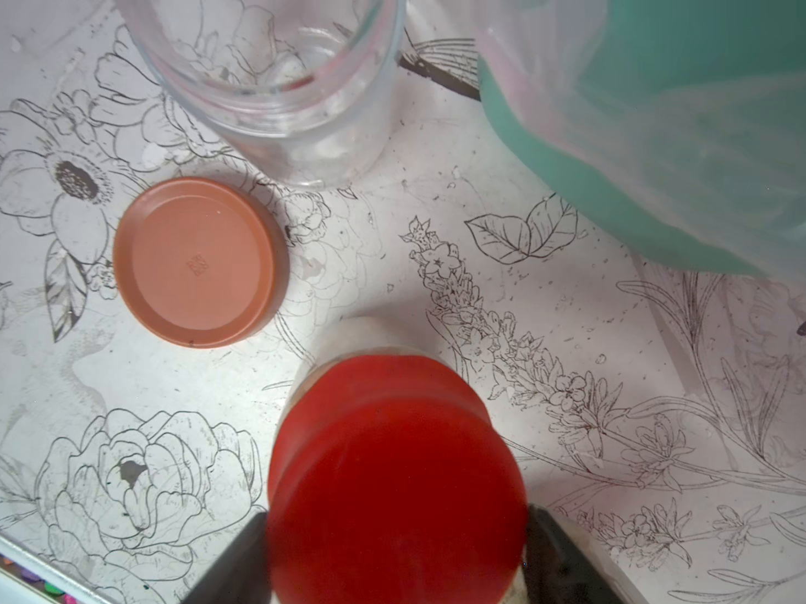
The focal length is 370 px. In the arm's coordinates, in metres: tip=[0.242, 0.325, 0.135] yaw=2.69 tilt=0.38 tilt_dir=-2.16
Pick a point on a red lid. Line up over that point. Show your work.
Red lid: at (395, 537)
Spot straight below the gripper: (401, 535)
Error right in the picture ≈ -0.002 m
Error up in the picture ≈ 0.006 m
Picture right, in the arm's axes = (cos(yaw), sin(yaw)) = (cos(2.69), sin(2.69)) = (-0.900, 0.436)
Picture up, in the arm's axes = (-sin(yaw), cos(yaw)) = (-0.436, -0.900)
Move = error right × picture right + error up × picture up = -0.002 × (-0.900, 0.436) + 0.006 × (-0.436, -0.900) = (-0.001, -0.006) m
New position = tip + move = (0.242, 0.325) + (-0.001, -0.006) = (0.241, 0.319) m
Distance to move = √((-0.001)² + (-0.006)²) = 0.006 m
Already lined up (within 0.02 m)? 0.006 < 0.02, so yes
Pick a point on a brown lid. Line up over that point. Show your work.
Brown lid: at (201, 250)
Spot straight below the gripper: (401, 535)
Error right in the picture ≈ -0.096 m
Error up in the picture ≈ 0.077 m
Picture right, in the arm's axes = (cos(yaw), sin(yaw)) = (cos(2.69), sin(2.69)) = (-0.900, 0.436)
Picture up, in the arm's axes = (-sin(yaw), cos(yaw)) = (-0.436, -0.900)
Move = error right × picture right + error up × picture up = -0.096 × (-0.900, 0.436) + 0.077 × (-0.436, -0.900) = (0.053, -0.111) m
New position = tip + move = (0.242, 0.325) + (0.053, -0.111) = (0.295, 0.214) m
Distance to move = √(0.053² + (-0.111)²) = 0.123 m
Already lined up (within 0.02 m)? 0.123 ≥ 0.02, so no
